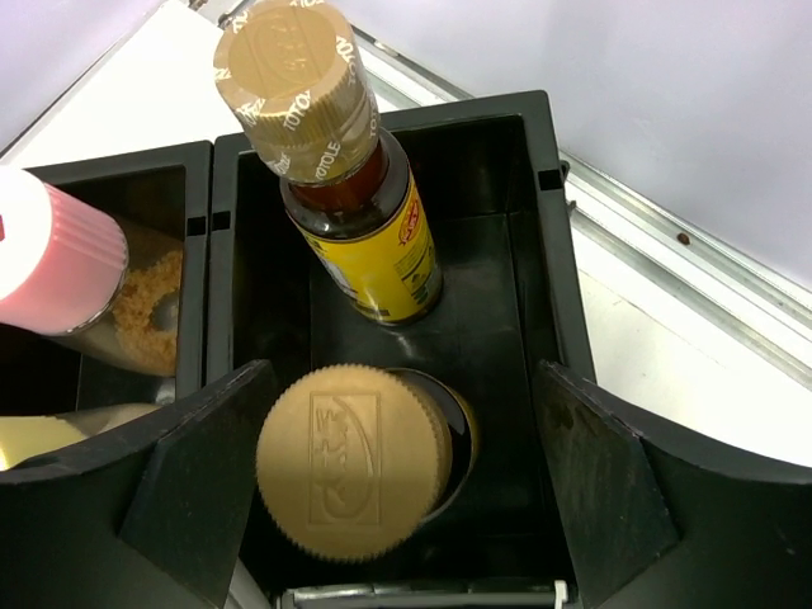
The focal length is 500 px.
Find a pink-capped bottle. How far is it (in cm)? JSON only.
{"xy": [89, 279], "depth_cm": 16.1}
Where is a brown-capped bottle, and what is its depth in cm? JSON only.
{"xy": [288, 69], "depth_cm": 9.1}
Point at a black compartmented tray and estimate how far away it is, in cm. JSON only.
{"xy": [484, 155], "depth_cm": 18.9}
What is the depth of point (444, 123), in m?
0.172
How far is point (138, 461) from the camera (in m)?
0.079
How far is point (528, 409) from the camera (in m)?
0.217
